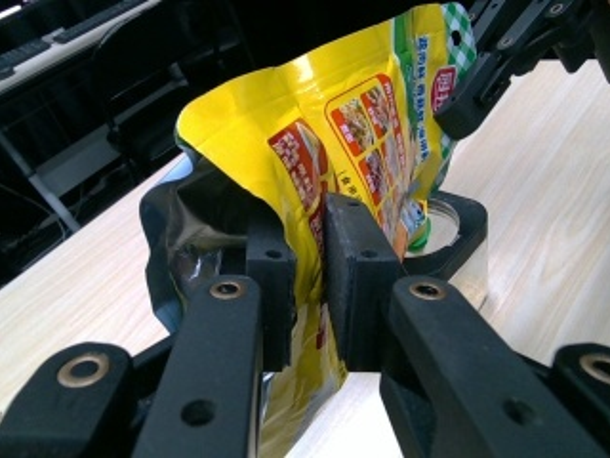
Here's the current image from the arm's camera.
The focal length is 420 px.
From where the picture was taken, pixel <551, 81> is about 49.9 cm away.
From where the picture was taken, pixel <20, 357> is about 40.5 cm away.
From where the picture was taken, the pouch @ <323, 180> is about 12.1 cm away.
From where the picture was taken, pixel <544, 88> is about 49.1 cm away.
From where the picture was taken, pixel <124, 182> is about 195.3 cm away.
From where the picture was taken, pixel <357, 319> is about 8.5 cm away.
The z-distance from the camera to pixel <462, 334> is 6.4 cm.
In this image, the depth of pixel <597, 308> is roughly 28.3 cm.
